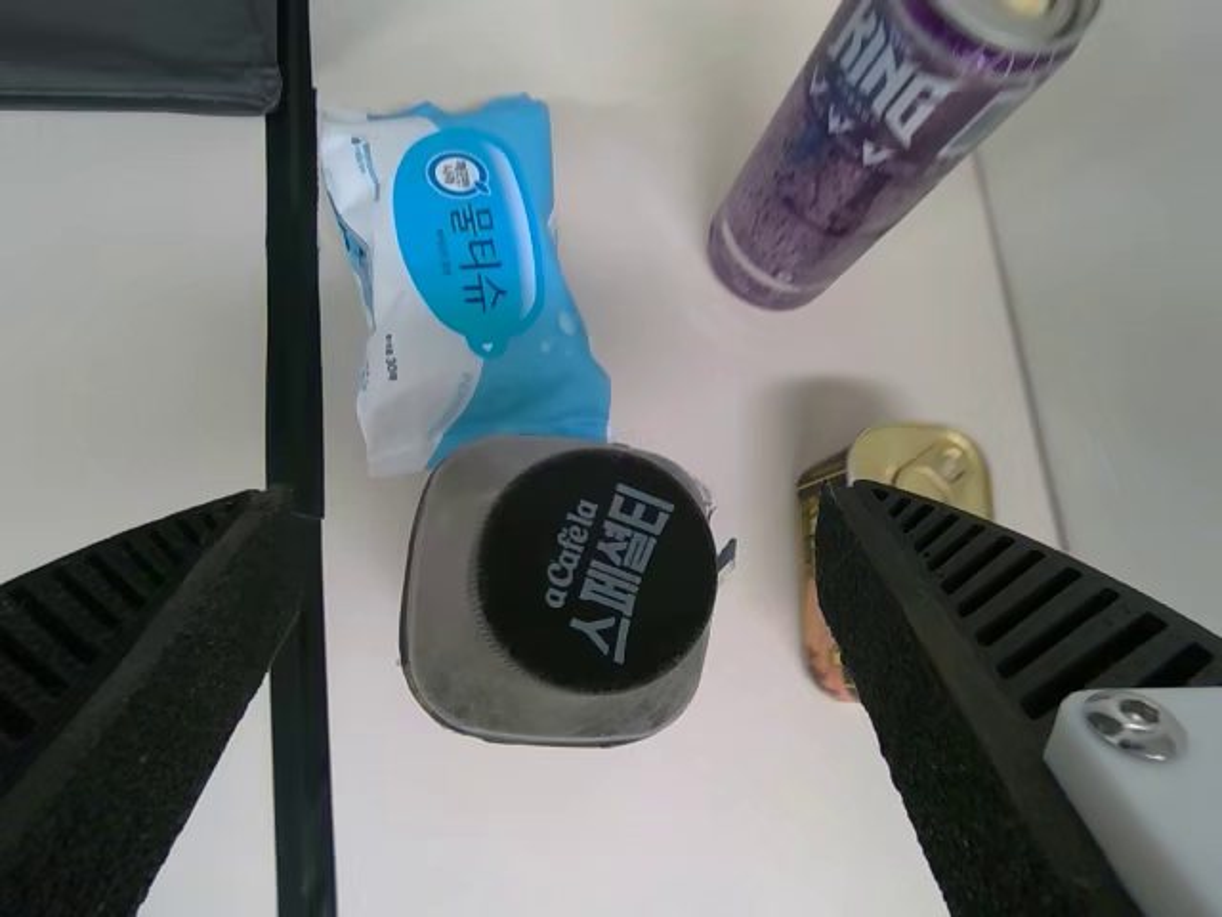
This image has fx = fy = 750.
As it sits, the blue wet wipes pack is 0.058 meters tall.
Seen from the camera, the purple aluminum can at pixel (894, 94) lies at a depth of 0.199 meters.
